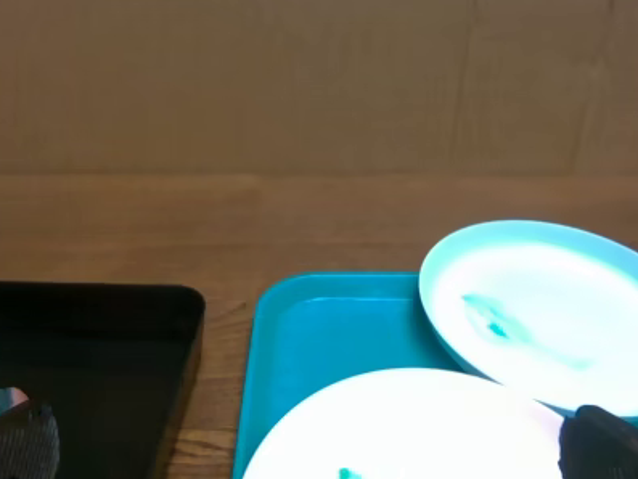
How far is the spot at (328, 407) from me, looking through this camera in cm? About 28.5 cm
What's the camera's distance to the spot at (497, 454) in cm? About 27.8 cm
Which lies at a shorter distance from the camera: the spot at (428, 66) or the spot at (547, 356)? The spot at (547, 356)
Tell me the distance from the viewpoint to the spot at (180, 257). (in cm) About 45.0 cm
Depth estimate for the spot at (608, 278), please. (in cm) About 39.4 cm
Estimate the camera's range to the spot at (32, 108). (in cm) About 58.6 cm
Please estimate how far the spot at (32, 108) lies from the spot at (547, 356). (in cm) About 57.9 cm
